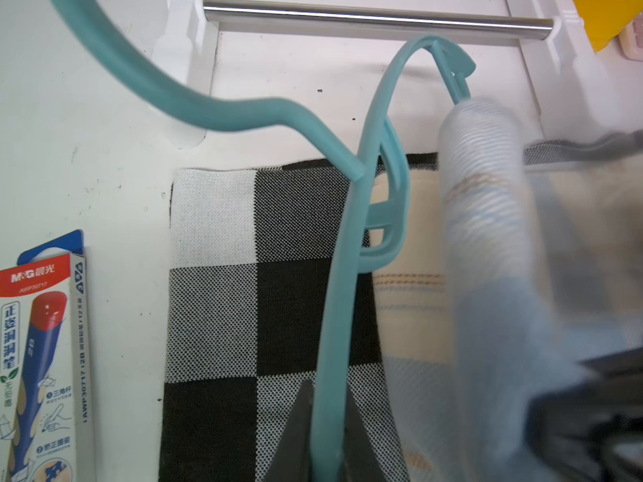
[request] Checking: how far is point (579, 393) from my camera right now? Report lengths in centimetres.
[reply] I'd estimate 6.4 cm.
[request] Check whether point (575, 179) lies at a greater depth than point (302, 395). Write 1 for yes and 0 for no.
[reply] 1
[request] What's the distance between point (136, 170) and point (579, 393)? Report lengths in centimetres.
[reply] Around 29.1 cm, point to point.
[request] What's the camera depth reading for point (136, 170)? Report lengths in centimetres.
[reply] About 23.2 cm from the camera.
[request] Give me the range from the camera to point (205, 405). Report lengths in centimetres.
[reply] 17.9 cm, roughly.
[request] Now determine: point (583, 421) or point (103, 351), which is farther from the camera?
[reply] Farther: point (103, 351)
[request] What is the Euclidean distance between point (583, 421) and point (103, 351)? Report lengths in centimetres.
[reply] My estimate is 25.2 cm.
